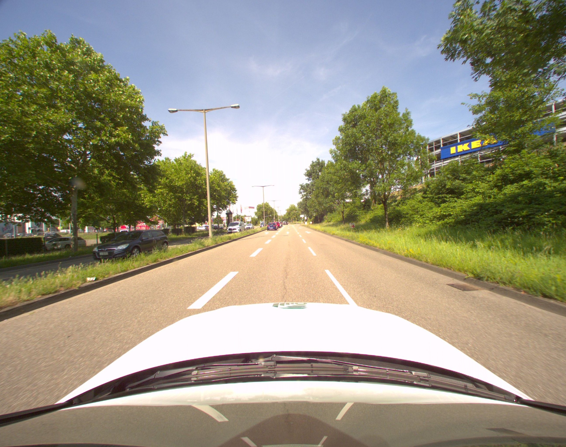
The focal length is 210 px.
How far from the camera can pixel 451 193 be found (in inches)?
647

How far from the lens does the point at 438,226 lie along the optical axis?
13.1m

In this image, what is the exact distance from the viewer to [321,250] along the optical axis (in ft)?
37.6

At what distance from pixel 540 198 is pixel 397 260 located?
27.1ft

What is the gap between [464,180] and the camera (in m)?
16.6

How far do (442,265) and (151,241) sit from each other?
13369 mm

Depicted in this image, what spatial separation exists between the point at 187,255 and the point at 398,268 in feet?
29.0

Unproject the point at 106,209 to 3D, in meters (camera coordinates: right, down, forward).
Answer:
(-23.77, -1.59, 27.80)

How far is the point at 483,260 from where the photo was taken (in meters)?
4.81

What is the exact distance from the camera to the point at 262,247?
42.6 feet

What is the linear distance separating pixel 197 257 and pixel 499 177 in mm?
18390

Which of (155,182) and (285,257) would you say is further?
(155,182)

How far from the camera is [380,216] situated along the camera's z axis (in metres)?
28.4

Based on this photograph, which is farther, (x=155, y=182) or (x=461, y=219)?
(x=155, y=182)

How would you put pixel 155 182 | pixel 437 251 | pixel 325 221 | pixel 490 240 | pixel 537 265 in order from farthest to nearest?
pixel 325 221 → pixel 155 182 → pixel 490 240 → pixel 437 251 → pixel 537 265

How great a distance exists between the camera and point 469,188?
1431 centimetres

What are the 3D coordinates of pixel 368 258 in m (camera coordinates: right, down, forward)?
(3.29, 1.45, 8.52)

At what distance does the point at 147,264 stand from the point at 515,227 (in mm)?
15010

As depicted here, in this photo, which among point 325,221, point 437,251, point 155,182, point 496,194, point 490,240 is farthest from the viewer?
point 325,221

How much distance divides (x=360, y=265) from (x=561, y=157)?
14.3 m

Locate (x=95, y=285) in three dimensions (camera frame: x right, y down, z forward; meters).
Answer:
(-4.73, 1.54, 5.25)

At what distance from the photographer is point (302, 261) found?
828 centimetres

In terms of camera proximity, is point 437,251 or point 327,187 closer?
point 437,251
